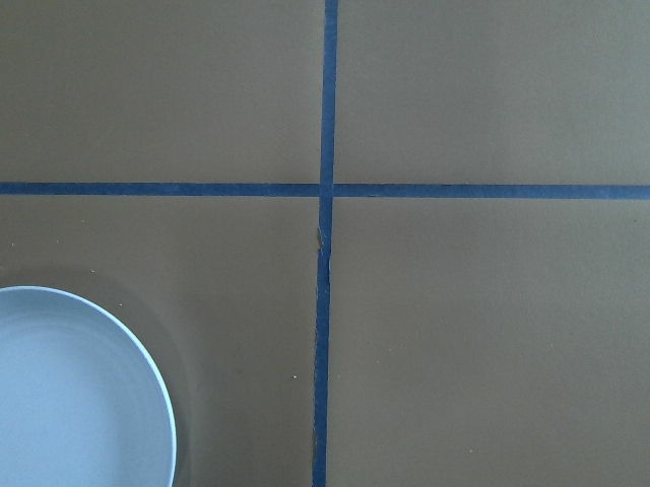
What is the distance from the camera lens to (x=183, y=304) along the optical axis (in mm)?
364

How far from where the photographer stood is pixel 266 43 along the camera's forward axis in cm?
36.9

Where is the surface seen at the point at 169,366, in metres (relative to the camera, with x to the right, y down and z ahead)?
(-0.122, 0.097, 0.363)

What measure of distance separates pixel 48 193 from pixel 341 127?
24.1 cm

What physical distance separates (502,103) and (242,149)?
0.20 metres

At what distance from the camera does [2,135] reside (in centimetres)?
38.3

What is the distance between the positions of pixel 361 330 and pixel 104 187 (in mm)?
232

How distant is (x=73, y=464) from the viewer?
1.179 ft

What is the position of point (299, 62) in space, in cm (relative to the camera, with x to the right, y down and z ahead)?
(-2.1, -14.0, 36.6)

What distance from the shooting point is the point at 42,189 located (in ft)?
1.24

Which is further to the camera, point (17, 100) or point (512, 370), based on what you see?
point (17, 100)

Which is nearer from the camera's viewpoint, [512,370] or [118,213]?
[512,370]

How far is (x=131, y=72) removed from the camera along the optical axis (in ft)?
1.24

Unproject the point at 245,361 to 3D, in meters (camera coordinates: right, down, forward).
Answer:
(-0.062, 0.091, 0.358)

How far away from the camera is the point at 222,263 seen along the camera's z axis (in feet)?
1.19

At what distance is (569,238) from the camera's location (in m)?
0.34

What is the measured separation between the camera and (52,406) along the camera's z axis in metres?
0.36

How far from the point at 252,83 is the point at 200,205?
104mm

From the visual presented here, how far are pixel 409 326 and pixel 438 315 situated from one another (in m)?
0.02

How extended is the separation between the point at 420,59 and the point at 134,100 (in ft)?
0.75
